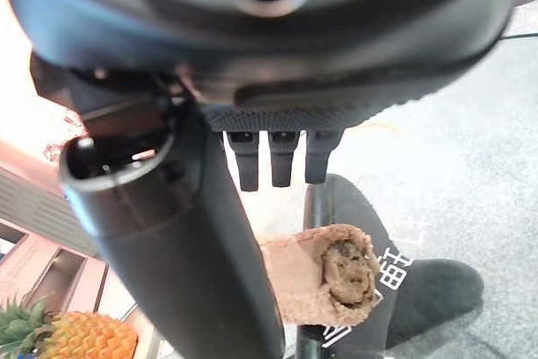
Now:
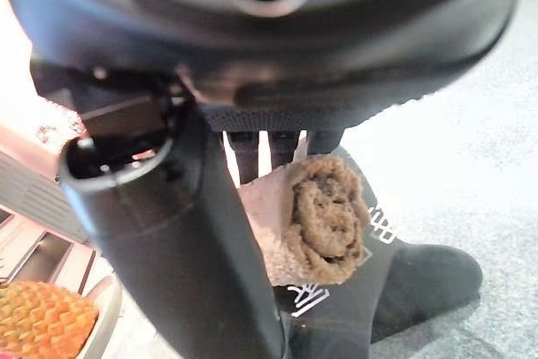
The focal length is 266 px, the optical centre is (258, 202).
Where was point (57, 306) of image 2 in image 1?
[105, 333]
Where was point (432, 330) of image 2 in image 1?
[441, 335]
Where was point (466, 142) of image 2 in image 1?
[464, 153]
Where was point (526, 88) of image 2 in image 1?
[517, 100]
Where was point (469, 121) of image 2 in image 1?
[465, 133]
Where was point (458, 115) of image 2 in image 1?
[455, 127]
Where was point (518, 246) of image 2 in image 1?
[516, 255]
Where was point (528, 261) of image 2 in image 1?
[525, 269]
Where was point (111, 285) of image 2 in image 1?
hidden
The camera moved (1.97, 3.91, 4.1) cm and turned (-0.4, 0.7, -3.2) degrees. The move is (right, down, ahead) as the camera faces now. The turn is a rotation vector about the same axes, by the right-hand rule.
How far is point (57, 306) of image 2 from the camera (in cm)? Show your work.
In image 1: (105, 333)
Lens distortion: small
Without the rotation = (105, 333) rotated by (0.4, -0.7, 3.2) degrees = (94, 323)
Shift in x = 94 - 57 = 37 px
Pixels from centre = 94 - 258 = -164 px
Depth = (focal length * move right - pixels from centre * move ahead) / shift = (266 * 1.97 - (-164) * 4.1) / 37 = (524.02 - (-672.4)) / 37 = 1196.42 / 37 = 32.3 cm
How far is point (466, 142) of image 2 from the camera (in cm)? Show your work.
In image 1: (464, 153)
Lens distortion: small
Without the rotation = (464, 153) rotated by (0.4, -0.7, 3.2) degrees = (462, 163)
Shift in y = 163 - 142 = 21 px
Pixels from centre = 163 - 202 = -39 px
Depth = (focal length * move down - pixels from centre * move ahead) / shift = (266 * 3.91 - (-39) * 4.1) / 21 = (1040.06 - (-159.9)) / 21 = 1199.96 / 21 = 57.1 cm
